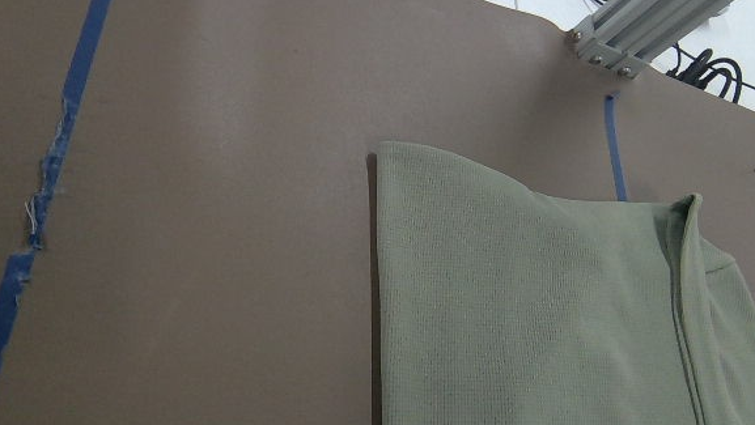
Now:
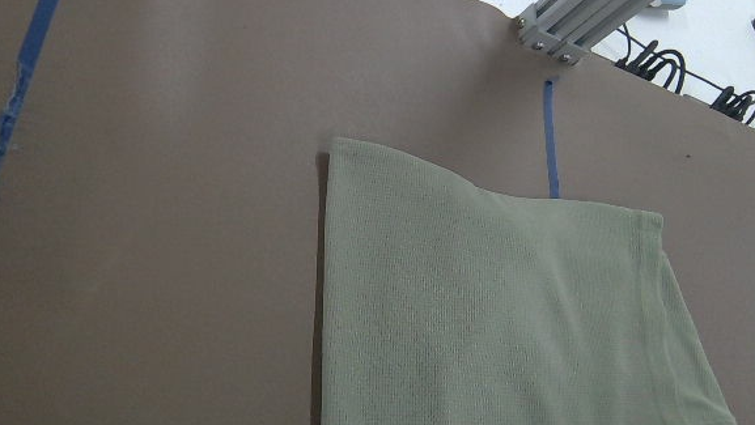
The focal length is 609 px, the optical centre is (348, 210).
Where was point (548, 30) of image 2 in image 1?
[608, 43]
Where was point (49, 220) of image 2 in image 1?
[101, 270]
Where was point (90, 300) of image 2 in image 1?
[150, 357]
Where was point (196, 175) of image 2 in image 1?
[255, 213]
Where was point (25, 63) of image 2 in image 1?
[70, 99]
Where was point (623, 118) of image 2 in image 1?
[687, 132]
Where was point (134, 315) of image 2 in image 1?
[197, 373]
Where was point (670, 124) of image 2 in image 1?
[734, 137]
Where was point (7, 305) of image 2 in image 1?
[60, 368]
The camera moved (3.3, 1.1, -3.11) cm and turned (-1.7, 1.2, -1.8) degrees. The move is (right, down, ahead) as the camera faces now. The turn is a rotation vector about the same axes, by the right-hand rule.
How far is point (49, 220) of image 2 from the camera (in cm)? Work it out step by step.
In image 1: (101, 270)
Lens distortion: small
Corrected for the turn = (101, 270) rotated by (1.7, -1.2, 1.8) degrees = (85, 244)
Disparity in x = 85 − 49 = 36 px
Pixels from centre = 85 − 348 = -263 px
Depth = (focal length × move right − pixels from centre × move ahead) ÷ disparity = (609 × 3.3 − (-263) × (-3.11)) ÷ 36 = (2009.7 − 817.93) ÷ 36 = 1191.77 ÷ 36 = 33.1 cm
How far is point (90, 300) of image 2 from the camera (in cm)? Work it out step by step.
In image 1: (150, 357)
Lens distortion: small
Corrected for the turn = (150, 357) rotated by (1.7, -1.2, 1.8) degrees = (133, 333)
Disparity in x = 133 − 90 = 43 px
Pixels from centre = 133 − 348 = -215 px
Depth = (focal length × move right − pixels from centre × move ahead) ÷ disparity = (609 × 3.3 − (-215) × (-3.11)) ÷ 43 = (2009.7 − 668.65) ÷ 43 = 1341.05 ÷ 43 = 31.2 cm
